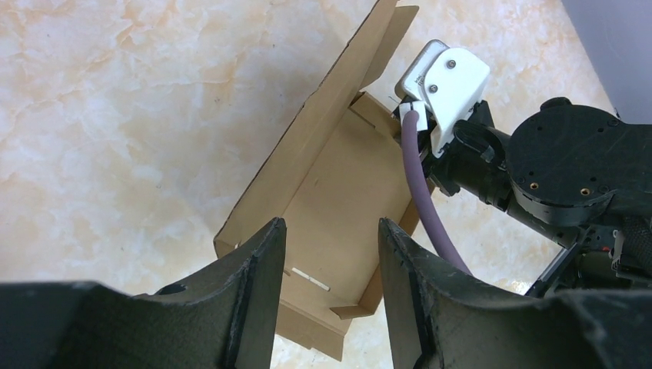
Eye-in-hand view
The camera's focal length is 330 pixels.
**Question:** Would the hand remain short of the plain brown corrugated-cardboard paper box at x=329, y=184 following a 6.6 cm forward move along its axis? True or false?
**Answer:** True.

